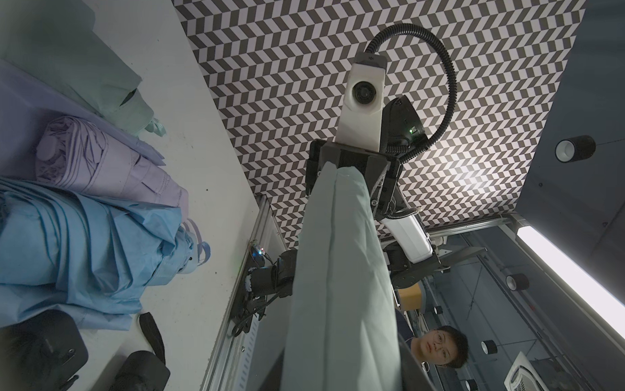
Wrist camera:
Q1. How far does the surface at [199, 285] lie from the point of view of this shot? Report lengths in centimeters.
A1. Depth: 40.6cm.

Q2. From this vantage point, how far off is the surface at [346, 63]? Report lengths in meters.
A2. The depth is 0.564m.

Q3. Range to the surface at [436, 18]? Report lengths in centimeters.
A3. Roughly 51.7cm.

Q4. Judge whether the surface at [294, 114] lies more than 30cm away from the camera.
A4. Yes.

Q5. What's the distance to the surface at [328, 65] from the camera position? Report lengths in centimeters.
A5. 56.8cm from the camera.

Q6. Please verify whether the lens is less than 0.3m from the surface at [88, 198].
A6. Yes.

